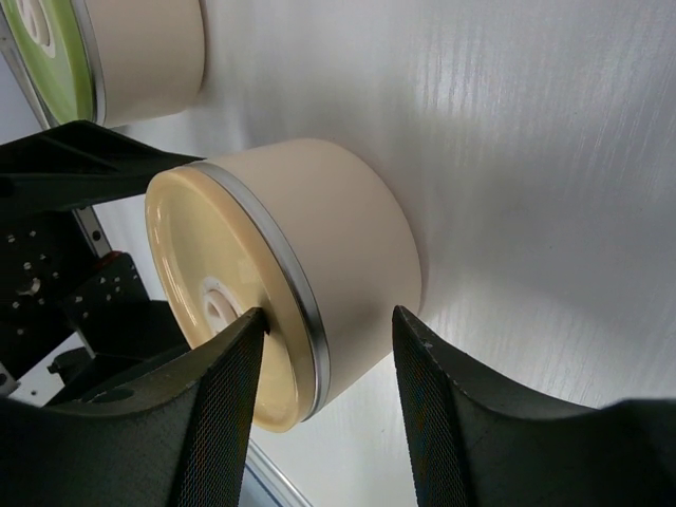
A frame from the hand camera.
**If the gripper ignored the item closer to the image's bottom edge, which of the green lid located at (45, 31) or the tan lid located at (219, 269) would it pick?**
the green lid

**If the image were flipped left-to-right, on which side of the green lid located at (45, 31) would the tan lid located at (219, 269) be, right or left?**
left

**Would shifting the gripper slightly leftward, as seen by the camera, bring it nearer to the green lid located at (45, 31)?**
yes

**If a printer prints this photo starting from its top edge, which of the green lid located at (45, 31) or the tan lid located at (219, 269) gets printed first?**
the green lid

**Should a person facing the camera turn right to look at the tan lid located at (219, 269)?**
yes

